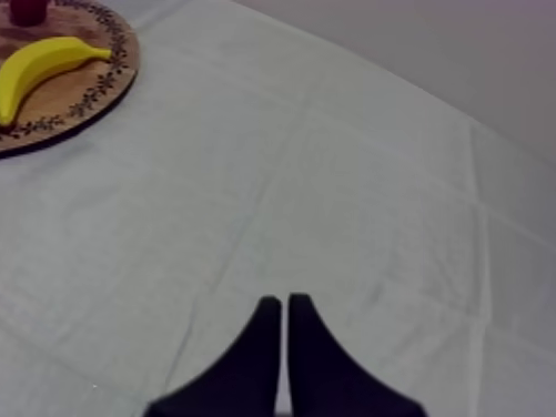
[request] Tell me the distance between the camera and the point at <12, 252>. Measure in centimetres. A rough figure will do. Answer in a sentence.
[reply] Along the camera's viewing axis, the point at <12, 252> is 28 centimetres out.
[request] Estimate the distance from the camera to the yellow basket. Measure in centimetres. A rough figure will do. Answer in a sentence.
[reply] I can't spot any yellow basket.
[request] Distance, the point at <475, 22> to the point at <302, 19>? Measure in centimetres. A rough figure will do. Answer in a sentence.
[reply] A straight line from the point at <475, 22> to the point at <302, 19> would be 25 centimetres long.
[request] Give a pixel on the banana, and its distance along the optical axis in centimetres.
[reply] <39, 69>, 39 centimetres
[request] At which pixel can you see the board, and how far away, in centimetres?
[reply] <61, 104>, 39 centimetres
